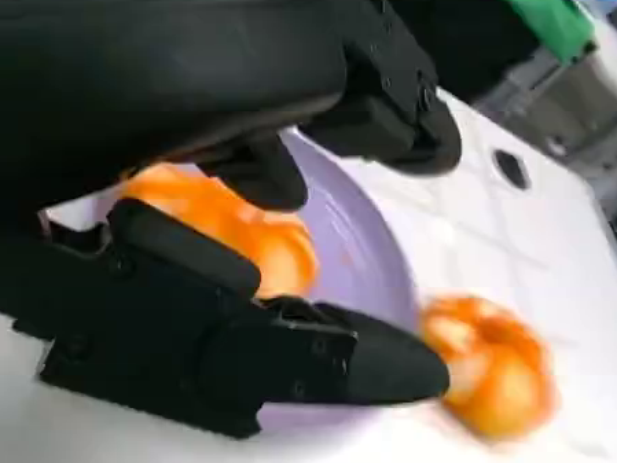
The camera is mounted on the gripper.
Prompt: Depth reading at the plate @ column 362, row 243? Answer in a sentence.
Response: The camera is separated from the plate @ column 362, row 243 by 36.7 cm.

Prompt: Need the farther of point column 445, row 199 and point column 355, row 434 from the camera. Answer in a sentence.
Response: Out of point column 445, row 199 and point column 355, row 434, the one further from the camera is point column 445, row 199.

Prompt: distance point column 309, row 228 and point column 499, row 276
Answer in a sentence.
Response: Measured point to point, point column 309, row 228 and point column 499, row 276 are 22.2 cm apart.

